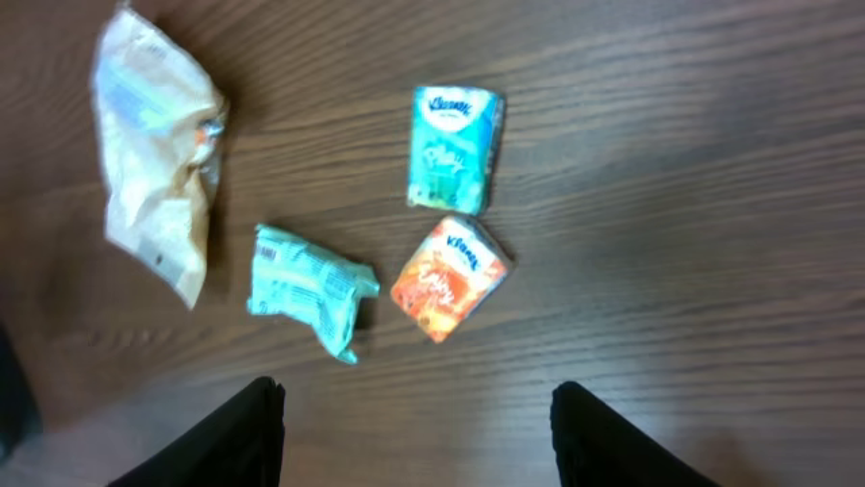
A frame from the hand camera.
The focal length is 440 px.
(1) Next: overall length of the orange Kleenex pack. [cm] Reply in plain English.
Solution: The true length of the orange Kleenex pack, not its pixel size, is 7.8 centimeters.
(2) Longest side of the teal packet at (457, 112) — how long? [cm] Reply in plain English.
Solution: The physical length of the teal packet at (457, 112) comes to roughly 7.4 centimeters.
